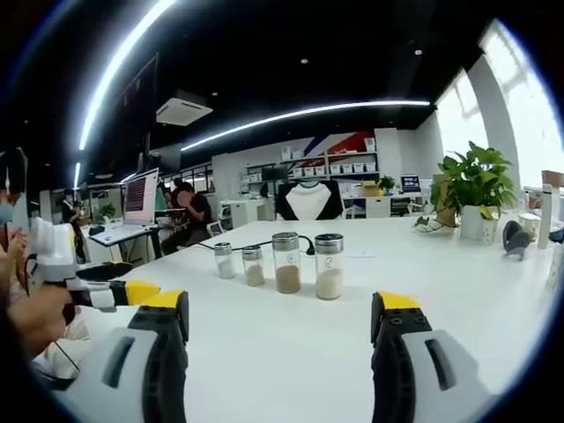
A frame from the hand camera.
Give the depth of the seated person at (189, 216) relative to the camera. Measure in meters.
Somewhere near 1.991 m.
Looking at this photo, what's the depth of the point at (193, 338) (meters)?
The depth is 0.217 m.
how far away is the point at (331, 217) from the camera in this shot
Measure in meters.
It's roughly 1.167 m from the lens.
